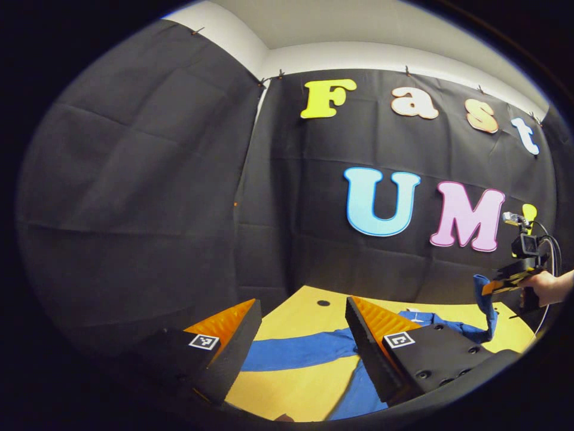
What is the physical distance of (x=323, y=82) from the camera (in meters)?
0.79

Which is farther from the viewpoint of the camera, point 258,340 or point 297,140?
point 297,140

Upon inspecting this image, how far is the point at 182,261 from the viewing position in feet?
2.11

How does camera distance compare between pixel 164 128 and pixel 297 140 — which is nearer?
pixel 164 128

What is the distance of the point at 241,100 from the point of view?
826 millimetres

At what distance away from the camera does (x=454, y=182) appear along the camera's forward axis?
545 mm

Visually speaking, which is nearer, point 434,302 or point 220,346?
point 220,346

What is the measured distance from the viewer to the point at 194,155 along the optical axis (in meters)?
0.67

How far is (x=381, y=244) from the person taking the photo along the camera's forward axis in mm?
693

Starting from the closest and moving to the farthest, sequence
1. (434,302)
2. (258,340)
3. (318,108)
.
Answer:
(258,340), (434,302), (318,108)

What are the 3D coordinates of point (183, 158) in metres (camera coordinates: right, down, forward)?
(-0.402, -0.247, 0.631)

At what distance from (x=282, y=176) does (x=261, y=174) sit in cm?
10.1

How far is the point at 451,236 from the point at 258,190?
0.89 metres

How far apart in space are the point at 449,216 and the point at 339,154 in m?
0.56

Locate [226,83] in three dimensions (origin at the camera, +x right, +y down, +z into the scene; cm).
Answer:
(-32.3, -76.5, 72.3)

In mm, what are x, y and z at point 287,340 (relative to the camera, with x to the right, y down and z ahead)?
(-6, 367, 396)

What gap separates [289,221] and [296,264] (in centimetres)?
23.0

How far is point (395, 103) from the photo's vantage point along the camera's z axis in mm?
639

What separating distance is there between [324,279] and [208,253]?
52.5cm

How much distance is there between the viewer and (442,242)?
1.881ft

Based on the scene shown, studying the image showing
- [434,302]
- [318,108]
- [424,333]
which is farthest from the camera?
[318,108]

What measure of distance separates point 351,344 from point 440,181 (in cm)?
73.9

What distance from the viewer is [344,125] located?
2.469ft
